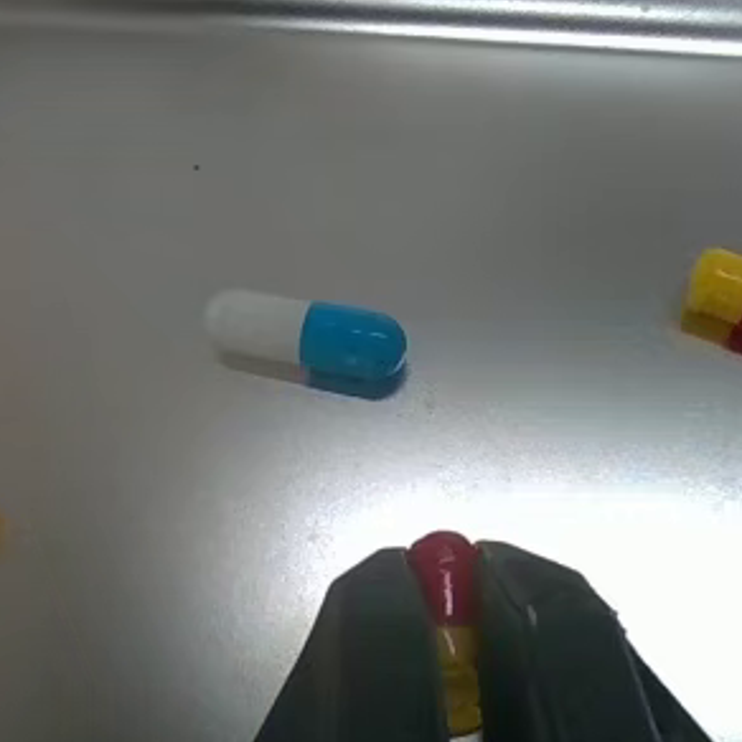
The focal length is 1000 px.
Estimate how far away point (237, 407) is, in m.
0.120
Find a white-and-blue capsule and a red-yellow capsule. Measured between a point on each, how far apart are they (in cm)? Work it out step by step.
White-and-blue capsule: at (306, 336), depth ≈ 11.3 cm
Red-yellow capsule: at (440, 562), depth ≈ 10.0 cm
Difference across the image ≈ 2.8 cm
Depth difference = 11.3 − 10.0 = 1.3 cm
Straight-line distance = √(difference across the image² + depth difference²) = √(2.8² + 1.3²) = 3.1 cm
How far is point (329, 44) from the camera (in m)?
0.138
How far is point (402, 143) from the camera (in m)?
0.133
